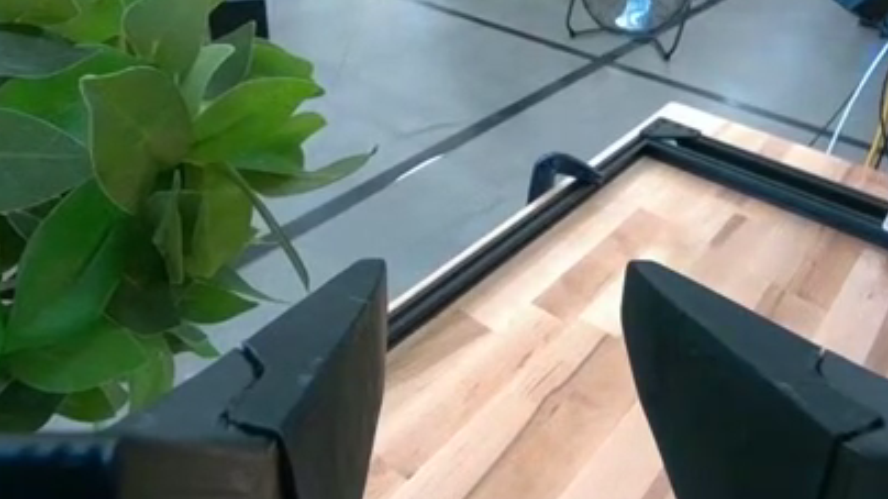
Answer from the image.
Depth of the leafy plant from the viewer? 14.1 cm
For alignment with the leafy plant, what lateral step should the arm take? 9.6 cm left
